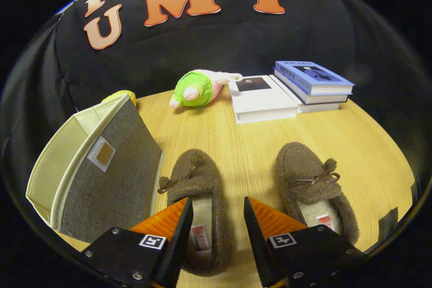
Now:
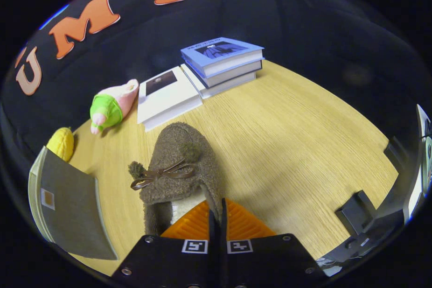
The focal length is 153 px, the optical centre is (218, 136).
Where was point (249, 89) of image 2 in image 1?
[334, 117]
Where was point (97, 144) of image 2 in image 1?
[168, 119]
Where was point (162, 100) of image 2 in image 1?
[260, 101]
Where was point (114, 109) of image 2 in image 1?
[207, 91]
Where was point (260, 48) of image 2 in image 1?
[351, 85]
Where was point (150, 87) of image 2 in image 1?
[241, 85]
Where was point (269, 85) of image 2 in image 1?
[349, 118]
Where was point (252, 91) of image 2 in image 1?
[336, 119]
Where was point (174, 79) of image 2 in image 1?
[267, 86]
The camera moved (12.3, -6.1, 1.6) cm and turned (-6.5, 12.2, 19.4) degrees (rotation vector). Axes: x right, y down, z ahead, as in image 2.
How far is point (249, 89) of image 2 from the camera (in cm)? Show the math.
Match in image 1: (334, 117)
Lens distortion: too large to triangulate
Depth by eye ≈ 34.9 cm
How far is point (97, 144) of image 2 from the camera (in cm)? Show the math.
Match in image 1: (168, 119)
Lens distortion: too large to triangulate
Depth by eye ≈ 37.7 cm
